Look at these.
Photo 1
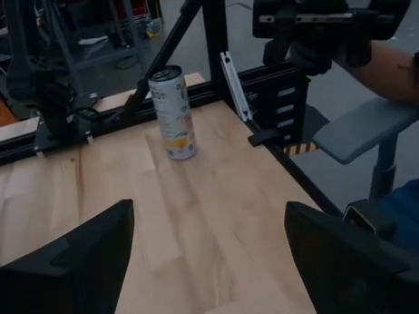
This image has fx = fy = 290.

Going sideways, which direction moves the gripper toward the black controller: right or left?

right

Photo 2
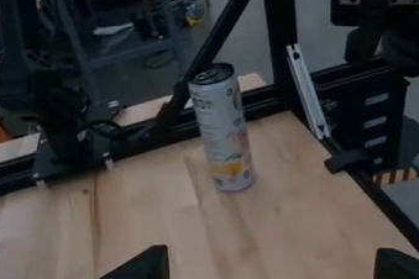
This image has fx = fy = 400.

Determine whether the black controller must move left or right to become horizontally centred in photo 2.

left

